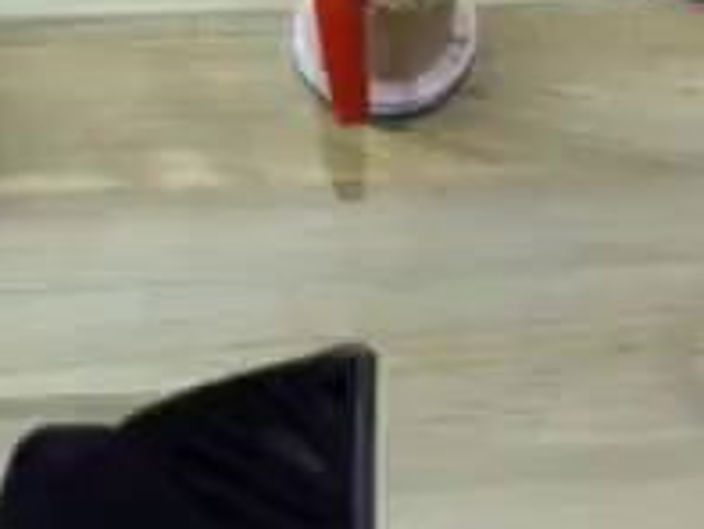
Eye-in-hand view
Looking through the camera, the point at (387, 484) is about 493 mm away.
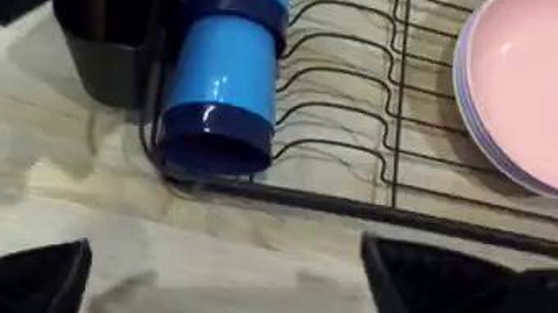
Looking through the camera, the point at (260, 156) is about 399 mm away.
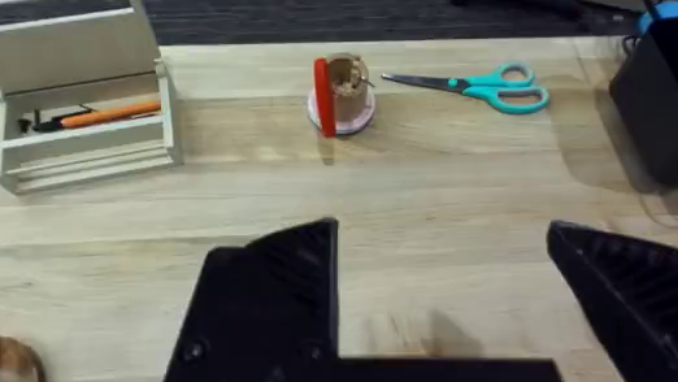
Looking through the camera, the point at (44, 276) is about 481 mm away.
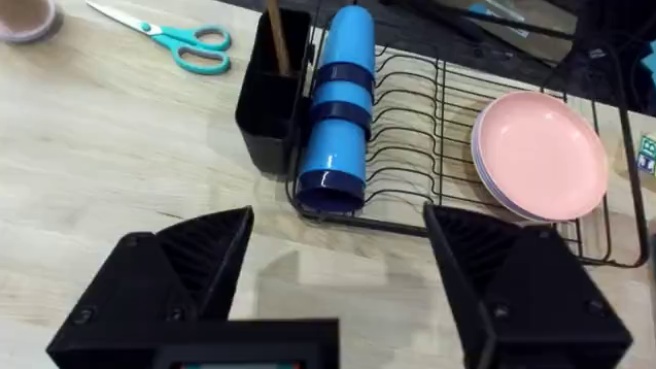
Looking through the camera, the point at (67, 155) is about 440 mm away.
